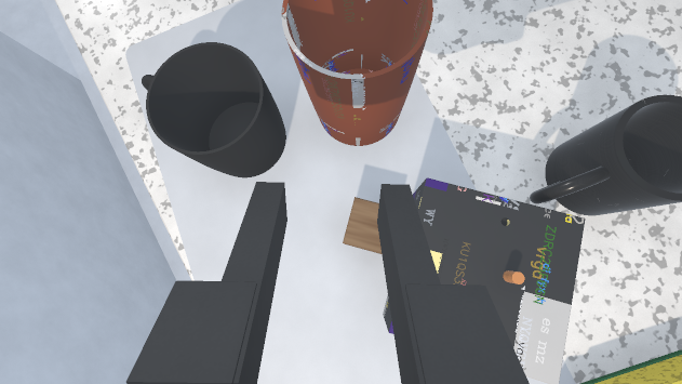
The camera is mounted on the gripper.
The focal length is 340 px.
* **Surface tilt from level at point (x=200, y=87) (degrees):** 88°
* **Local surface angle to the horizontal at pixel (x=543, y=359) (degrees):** 0°
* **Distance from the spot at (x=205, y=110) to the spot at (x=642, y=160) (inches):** 15 inches
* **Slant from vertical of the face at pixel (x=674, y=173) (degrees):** 0°
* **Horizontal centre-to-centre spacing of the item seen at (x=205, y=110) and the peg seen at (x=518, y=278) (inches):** 10 inches
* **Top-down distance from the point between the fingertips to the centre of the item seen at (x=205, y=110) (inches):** 5 inches
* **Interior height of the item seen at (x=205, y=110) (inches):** 4 inches
